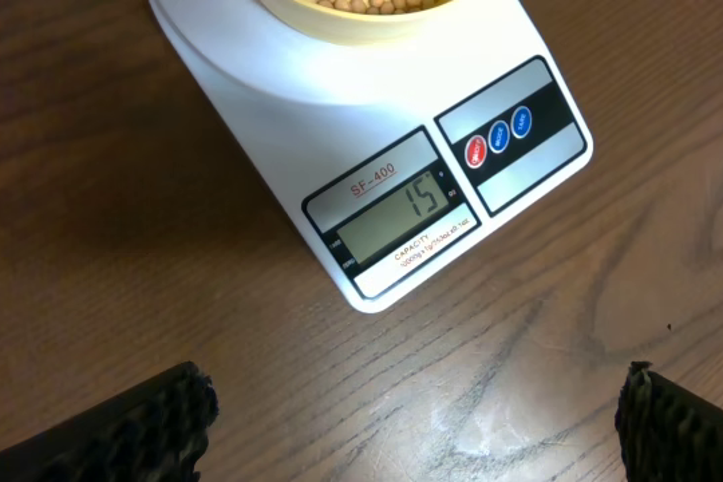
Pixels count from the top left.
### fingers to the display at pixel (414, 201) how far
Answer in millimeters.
120 mm from the fingertips.

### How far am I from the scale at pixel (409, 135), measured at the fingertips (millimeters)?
The gap is 134 mm.

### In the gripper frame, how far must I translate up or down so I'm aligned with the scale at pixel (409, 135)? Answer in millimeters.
You'd move 27 mm up.

